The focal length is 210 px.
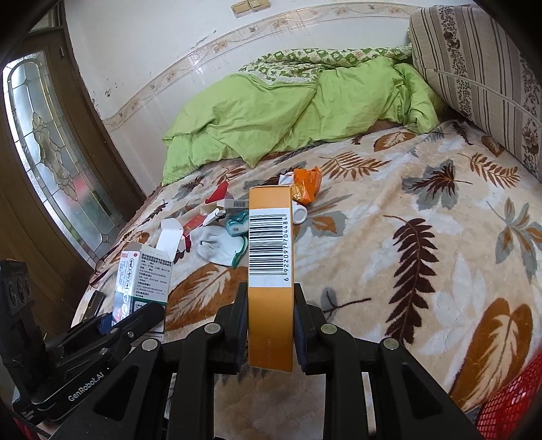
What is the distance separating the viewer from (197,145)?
0.657 m

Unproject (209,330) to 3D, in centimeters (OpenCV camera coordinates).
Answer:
(-2.4, 4.0, 7.7)

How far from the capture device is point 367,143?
0.471 meters

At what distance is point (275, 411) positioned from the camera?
0.132 metres

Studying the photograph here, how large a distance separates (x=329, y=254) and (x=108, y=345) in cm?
24.1

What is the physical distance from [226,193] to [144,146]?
1.027 meters

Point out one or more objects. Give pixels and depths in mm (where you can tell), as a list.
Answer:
- orange wrapper [307, 184]: 329 mm
- white carton [143, 278]: 146 mm
- glazed wooden door [51, 151]
- narrow orange carton [271, 237]: 108 mm
- red mesh basket [512, 403]

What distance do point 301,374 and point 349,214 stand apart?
0.228m

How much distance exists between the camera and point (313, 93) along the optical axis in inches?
21.15

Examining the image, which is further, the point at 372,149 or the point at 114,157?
the point at 114,157

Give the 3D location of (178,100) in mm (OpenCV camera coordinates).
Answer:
(-457, -687, 843)

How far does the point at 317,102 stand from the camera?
55.0 cm

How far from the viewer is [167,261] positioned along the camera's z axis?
165 millimetres

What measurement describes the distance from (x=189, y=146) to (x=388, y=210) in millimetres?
682

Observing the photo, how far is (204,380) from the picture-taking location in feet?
0.169

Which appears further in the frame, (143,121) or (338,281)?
(143,121)

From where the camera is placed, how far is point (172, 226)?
0.186 metres

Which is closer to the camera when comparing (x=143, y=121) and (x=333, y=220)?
(x=333, y=220)
